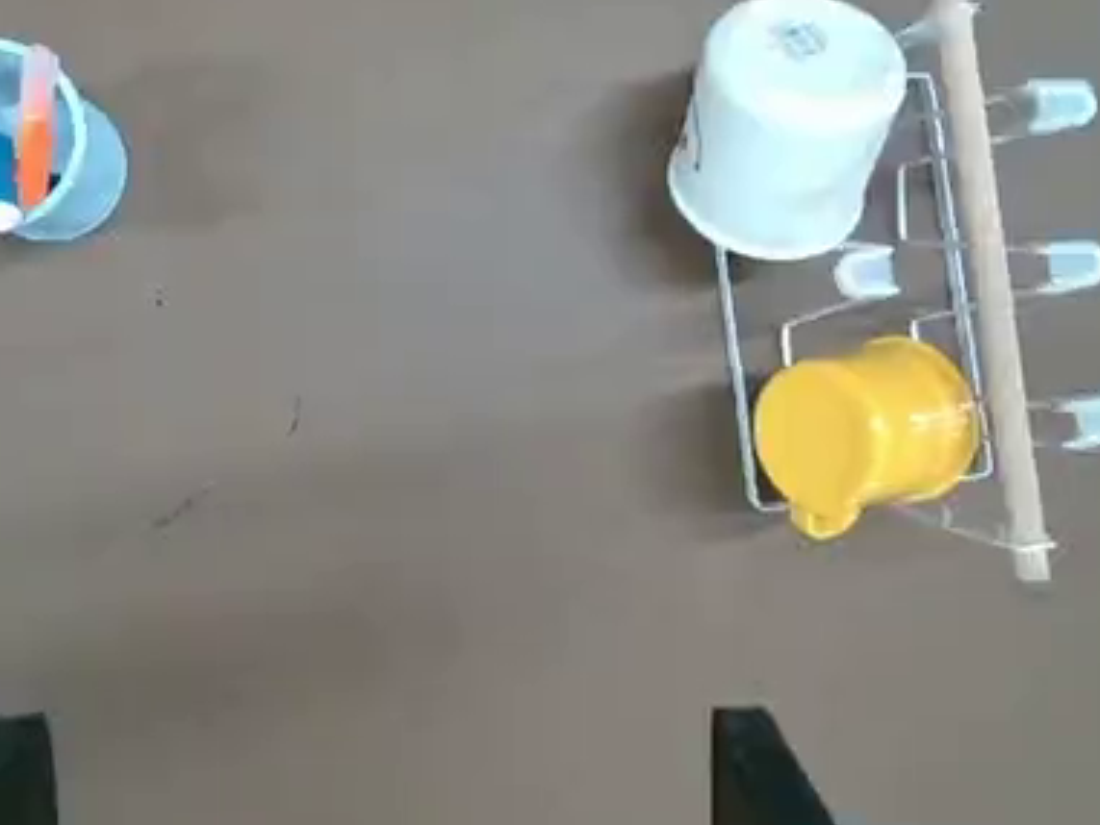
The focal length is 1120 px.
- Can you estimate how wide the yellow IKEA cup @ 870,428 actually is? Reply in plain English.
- A gripper closing on the yellow IKEA cup @ 870,428 needs an opening of about 68 mm.
